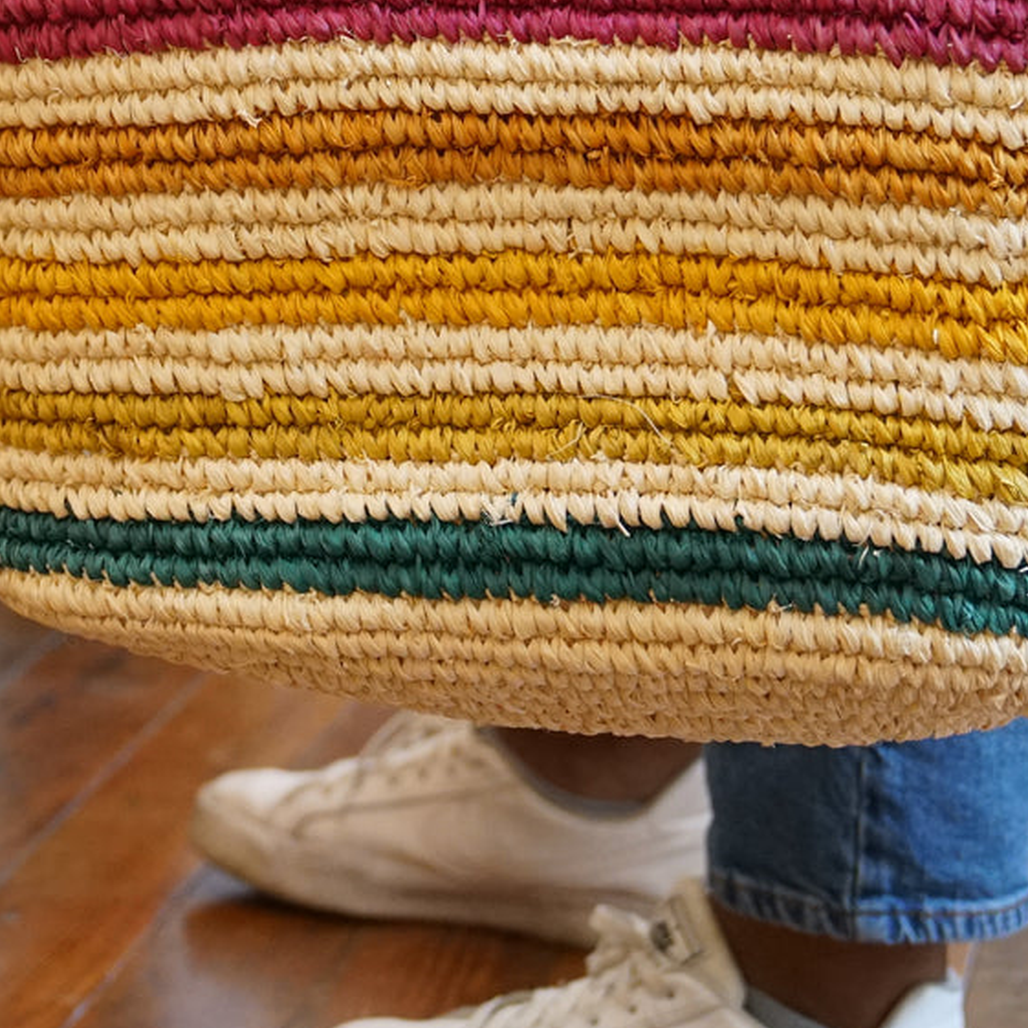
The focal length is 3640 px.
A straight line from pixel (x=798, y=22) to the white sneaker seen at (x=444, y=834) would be sixty-seven centimetres long.
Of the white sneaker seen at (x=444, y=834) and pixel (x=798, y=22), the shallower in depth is pixel (x=798, y=22).
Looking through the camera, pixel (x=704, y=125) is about one hundred sixteen centimetres away.
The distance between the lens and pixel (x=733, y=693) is one hundred nineteen centimetres.
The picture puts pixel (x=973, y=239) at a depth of one hundred fifteen centimetres.
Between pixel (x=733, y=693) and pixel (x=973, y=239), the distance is seventeen centimetres.
